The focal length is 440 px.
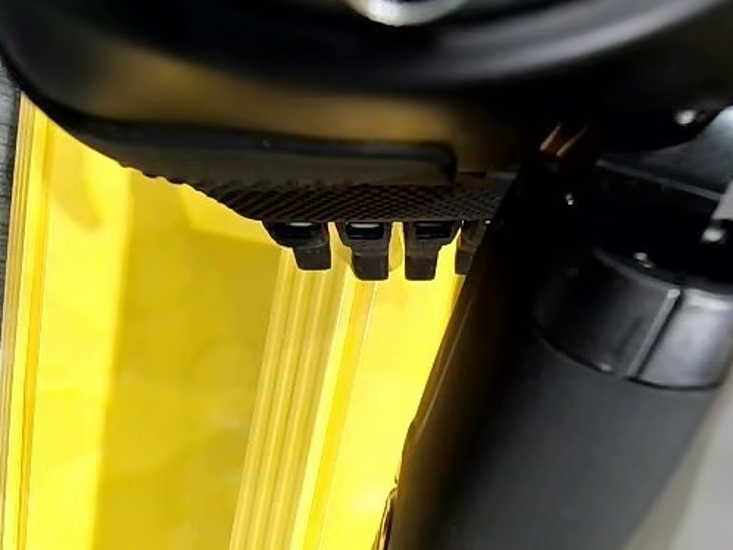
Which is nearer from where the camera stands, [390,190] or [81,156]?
[390,190]

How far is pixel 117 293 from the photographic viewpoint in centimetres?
52.6

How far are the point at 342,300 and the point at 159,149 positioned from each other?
0.142 meters

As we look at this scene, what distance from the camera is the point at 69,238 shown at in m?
0.488

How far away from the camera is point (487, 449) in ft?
0.178

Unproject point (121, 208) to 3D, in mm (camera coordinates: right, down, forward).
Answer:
(-263, -70, 515)

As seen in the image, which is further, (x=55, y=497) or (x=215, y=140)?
(x=55, y=497)

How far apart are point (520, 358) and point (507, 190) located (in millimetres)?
25

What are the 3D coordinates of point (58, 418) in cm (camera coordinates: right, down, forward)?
(-33.5, 15.8, 50.8)

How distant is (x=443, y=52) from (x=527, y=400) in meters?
0.039

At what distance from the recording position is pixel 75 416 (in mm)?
519

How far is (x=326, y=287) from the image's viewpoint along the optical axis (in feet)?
0.682

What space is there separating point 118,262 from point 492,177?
0.543 metres

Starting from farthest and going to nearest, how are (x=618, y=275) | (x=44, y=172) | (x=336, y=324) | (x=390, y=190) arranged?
(x=44, y=172), (x=336, y=324), (x=390, y=190), (x=618, y=275)

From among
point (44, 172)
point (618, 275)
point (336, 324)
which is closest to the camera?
point (618, 275)

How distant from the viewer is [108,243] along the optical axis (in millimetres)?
512

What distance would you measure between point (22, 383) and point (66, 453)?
0.100m

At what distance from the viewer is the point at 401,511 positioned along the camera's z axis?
2.75 inches

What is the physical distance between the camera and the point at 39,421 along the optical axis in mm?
496

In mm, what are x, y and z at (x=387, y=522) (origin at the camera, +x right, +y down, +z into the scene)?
(4, 45, 78)

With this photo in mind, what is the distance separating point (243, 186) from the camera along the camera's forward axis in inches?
2.93

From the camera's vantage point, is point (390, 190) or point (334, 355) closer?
point (390, 190)
